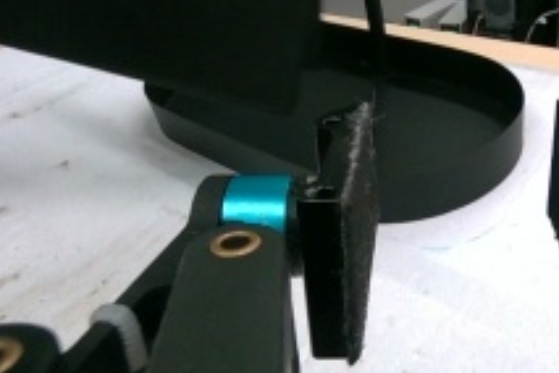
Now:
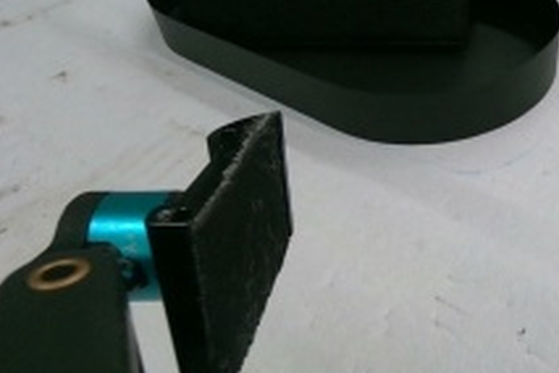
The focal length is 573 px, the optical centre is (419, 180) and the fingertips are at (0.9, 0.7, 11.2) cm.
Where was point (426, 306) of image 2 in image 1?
out of view
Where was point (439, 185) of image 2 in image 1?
[410, 261]
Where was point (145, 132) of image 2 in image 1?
[139, 218]
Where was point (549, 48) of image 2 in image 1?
[515, 125]
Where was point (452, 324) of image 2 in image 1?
out of view
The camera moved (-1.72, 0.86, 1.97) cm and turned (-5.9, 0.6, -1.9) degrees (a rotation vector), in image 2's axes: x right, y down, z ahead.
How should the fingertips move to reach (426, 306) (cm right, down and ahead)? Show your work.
Same point in image 1: out of view, so can't triangulate
Depth by eye ≈ 21.4 cm
Right of the camera = (x − centre x) × depth ÷ focal length = (426 − 419) × 21.4 ÷ 573 = 0.3 cm
Down from the camera = (y − centre y) × depth ÷ focal length = (306 − 180) × 21.4 ÷ 573 = 4.7 cm
From the fingertips = (right, down, depth) − fingertips = (0.3, 4.7, 21.4) − (0.9, 0.7, 11.2) = (-0.6, 4.0, 10.2) cm
Between the fingers? no
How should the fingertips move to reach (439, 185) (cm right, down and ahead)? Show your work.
Same point in image 1: (410, 261)
Lens distortion: small
With the camera's turn undone = (410, 261) rotated by (5.9, -0.6, 1.9) degrees = (402, 201)
Parallax in x = 402 − 439 = -37 px
Pixels from centre = 402 − 419 = -17 px
Depth = (focal length × move right − pixels from centre × move ahead) ÷ parallax = (573 × (-1.72) − (-17) × 1.97) ÷ (-37) = (-985.56 − (-33.49)) ÷ (-37) = -952.07 ÷ (-37) = 25.7 cm
Right of the camera = (x − centre x) × depth ÷ focal length = (439 − 419) × 25.7 ÷ 573 = 0.9 cm
Down from the camera = (y − centre y) × depth ÷ focal length = (185 − 180) × 25.7 ÷ 573 = 0.2 cm
From the fingertips = (right, down, depth) − fingertips = (0.9, 0.2, 25.7) − (0.9, 0.7, 11.2) = (0.0, -0.5, 14.5) cm
Between the fingers? no
